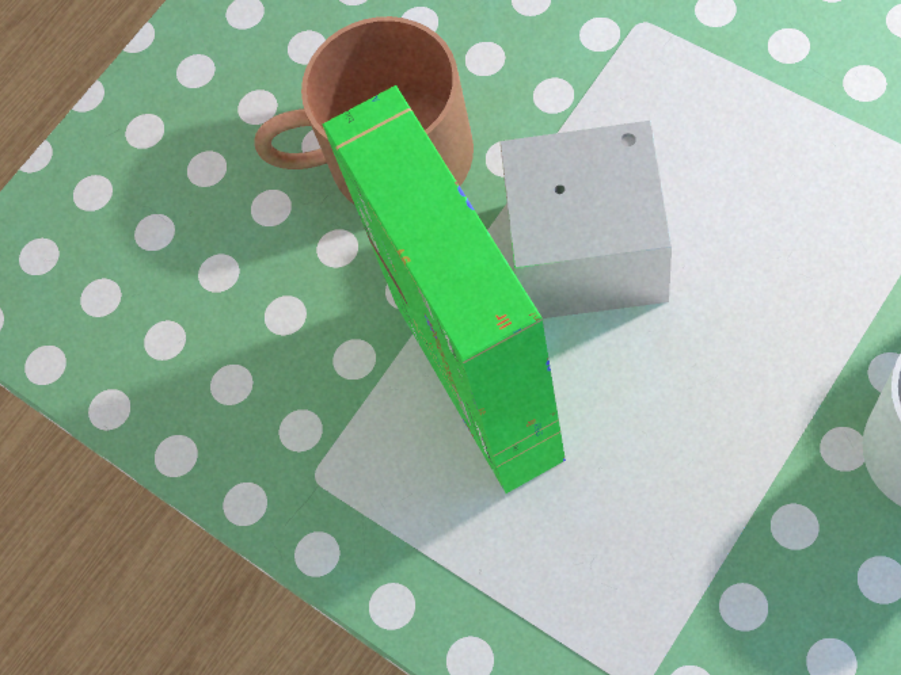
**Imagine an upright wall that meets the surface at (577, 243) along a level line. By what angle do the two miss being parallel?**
Approx. 90 degrees

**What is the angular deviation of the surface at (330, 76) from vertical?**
Approx. 0 degrees

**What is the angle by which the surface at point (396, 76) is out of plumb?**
Approx. 0 degrees

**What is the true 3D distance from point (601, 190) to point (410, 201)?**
Approx. 6.8 in

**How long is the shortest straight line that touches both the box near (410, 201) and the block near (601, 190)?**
Approx. 0.9 in

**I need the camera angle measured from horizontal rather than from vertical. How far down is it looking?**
Approx. 66 degrees

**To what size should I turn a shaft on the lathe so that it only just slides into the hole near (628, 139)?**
Approx. 0.3 in

